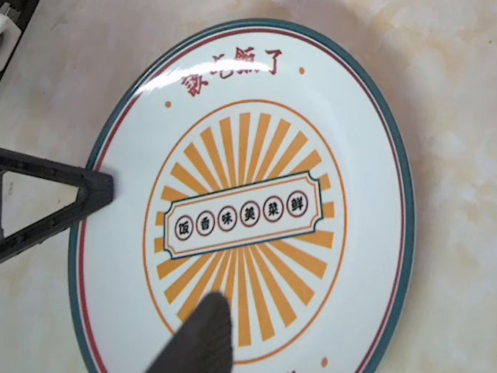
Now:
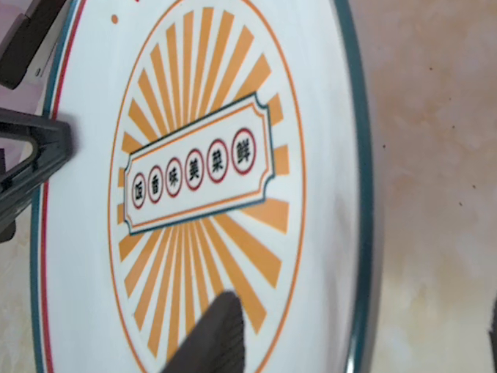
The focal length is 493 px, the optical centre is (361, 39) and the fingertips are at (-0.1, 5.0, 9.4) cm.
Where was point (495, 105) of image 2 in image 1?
[431, 124]
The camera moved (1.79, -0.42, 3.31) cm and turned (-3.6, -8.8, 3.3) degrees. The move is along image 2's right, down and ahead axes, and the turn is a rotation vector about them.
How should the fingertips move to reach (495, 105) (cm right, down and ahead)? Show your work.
Match in image 1: (431, 124)
Lens distortion: small
With the camera's turn undone = (431, 124) rotated by (3.6, 8.8, -3.3) degrees = (514, 88)
Parallax in x = 514 − 495 = 19 px
Pixels from centre = 514 − 361 = 153 px
Depth = (focal length × move right − pixels from centre × move ahead) ÷ parallax = (493 × 1.79 − 153 × 3.31) ÷ 19 = (882.47 − 506.43) ÷ 19 = 376.04 ÷ 19 = 19.8 cm
Right of the camera ≈ 5.4 cm
Down from the camera ≈ 2.5 cm
From the fingertips = (right, down, depth) − fingertips = (5.4, 2.5, 19.8) − (-0.1, 5.0, 9.4) = (5.5, -2.5, 10.4) cm
Is that point where the fingertips would close? no
